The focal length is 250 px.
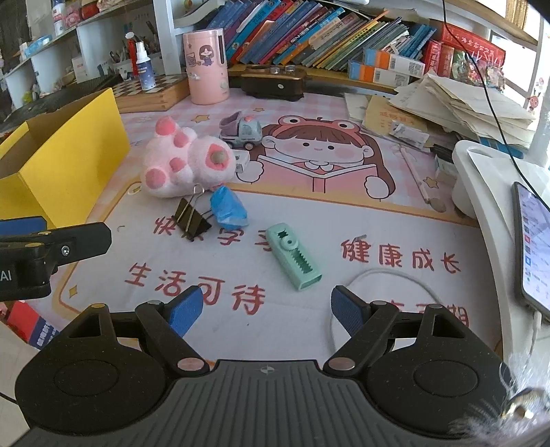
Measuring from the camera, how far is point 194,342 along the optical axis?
0.603 feet

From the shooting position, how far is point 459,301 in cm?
19.0

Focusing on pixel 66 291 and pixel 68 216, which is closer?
pixel 66 291

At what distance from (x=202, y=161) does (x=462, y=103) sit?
0.423 metres

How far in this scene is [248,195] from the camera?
292 millimetres

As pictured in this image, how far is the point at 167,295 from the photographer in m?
0.210

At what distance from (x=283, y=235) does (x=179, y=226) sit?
0.109 metres

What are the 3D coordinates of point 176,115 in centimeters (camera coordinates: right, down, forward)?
(-18.0, -22.8, 46.1)

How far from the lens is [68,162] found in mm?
232

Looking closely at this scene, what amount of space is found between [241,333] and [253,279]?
50 millimetres

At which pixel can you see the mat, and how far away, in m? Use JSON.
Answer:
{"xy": [344, 220], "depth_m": 0.263}

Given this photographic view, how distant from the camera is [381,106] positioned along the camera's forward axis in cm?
44.6

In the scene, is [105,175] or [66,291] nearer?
[66,291]

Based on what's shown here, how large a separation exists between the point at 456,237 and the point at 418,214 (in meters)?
0.057

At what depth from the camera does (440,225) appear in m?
0.254

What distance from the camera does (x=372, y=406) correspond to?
0.134 ft

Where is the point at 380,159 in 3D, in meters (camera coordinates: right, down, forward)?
(0.168, -0.100, 0.339)

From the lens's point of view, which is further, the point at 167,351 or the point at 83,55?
the point at 83,55
